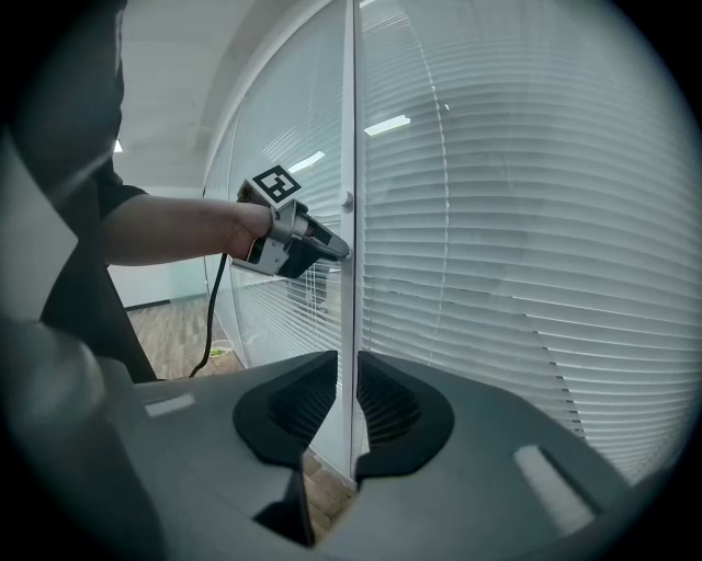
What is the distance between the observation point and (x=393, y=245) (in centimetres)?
27.6

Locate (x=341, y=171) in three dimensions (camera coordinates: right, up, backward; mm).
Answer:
(-24, 205, -296)

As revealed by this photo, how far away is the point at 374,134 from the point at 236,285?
93.9cm

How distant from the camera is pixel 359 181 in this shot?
28.6cm

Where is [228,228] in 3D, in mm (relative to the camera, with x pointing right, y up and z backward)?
(-157, 58, -175)

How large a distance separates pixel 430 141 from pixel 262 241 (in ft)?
0.980

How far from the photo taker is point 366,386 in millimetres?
92

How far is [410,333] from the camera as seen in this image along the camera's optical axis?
27.0cm

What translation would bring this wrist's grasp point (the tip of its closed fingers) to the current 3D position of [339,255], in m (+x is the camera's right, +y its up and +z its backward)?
(-0.018, 0.086, -0.177)

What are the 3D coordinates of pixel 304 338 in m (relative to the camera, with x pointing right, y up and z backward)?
(-0.142, -0.183, -0.449)

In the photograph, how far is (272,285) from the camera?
1.721ft

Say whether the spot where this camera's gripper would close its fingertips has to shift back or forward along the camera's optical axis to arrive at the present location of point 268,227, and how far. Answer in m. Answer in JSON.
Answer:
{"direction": "forward", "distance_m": 0.093}

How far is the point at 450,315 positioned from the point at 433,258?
92 millimetres

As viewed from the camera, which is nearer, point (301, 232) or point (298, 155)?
point (301, 232)

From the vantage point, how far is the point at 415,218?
0.823 ft

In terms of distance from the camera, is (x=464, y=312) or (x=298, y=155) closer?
(x=464, y=312)

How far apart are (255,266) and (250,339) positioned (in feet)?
2.669

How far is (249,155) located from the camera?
1.806 feet

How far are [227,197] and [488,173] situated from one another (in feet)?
3.740

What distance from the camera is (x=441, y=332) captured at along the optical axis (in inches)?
9.37

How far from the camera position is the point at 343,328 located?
342mm

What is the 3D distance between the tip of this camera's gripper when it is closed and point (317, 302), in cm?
29.8

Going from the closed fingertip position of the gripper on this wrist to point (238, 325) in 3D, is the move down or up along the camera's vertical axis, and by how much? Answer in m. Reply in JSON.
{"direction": "down", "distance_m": 0.276}

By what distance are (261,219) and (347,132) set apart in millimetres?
253

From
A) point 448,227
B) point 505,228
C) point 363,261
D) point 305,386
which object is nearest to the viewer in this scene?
point 305,386

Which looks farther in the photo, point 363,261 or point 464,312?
point 363,261

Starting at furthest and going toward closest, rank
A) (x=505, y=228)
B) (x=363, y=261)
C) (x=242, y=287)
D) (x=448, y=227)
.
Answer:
1. (x=242, y=287)
2. (x=363, y=261)
3. (x=448, y=227)
4. (x=505, y=228)
